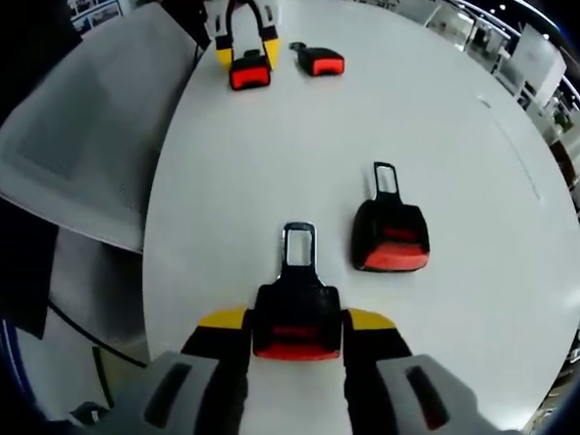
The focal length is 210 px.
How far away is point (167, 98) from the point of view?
24.3 centimetres

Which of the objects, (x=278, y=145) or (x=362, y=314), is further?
(x=278, y=145)

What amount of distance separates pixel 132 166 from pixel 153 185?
4.6 cm

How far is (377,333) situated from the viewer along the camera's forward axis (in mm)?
76

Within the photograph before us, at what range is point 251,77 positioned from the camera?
20.8 cm

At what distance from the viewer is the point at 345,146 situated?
0.18 m

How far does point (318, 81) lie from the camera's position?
0.23 metres

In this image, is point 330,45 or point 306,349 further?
point 330,45

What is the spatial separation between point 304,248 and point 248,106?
17.1cm

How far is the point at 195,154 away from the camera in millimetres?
182

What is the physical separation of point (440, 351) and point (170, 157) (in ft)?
1.00

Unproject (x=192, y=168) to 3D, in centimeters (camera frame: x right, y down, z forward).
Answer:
(-9.0, -4.6, 17.5)

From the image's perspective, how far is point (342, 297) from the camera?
0.424ft

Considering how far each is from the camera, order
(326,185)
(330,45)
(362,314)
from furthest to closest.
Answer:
(330,45) → (326,185) → (362,314)

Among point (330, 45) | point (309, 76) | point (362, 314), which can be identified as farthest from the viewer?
point (330, 45)

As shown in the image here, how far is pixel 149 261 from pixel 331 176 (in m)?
0.17

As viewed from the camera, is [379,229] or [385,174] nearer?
[379,229]

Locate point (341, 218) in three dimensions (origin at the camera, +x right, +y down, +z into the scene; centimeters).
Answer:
(3.8, 0.1, 15.1)

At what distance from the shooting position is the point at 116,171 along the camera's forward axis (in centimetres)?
15.0

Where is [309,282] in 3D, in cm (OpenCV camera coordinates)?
(1.2, 3.9, 12.2)

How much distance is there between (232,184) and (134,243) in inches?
4.30

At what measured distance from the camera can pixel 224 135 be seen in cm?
19.0

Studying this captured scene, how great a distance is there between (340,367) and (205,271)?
4.56 inches
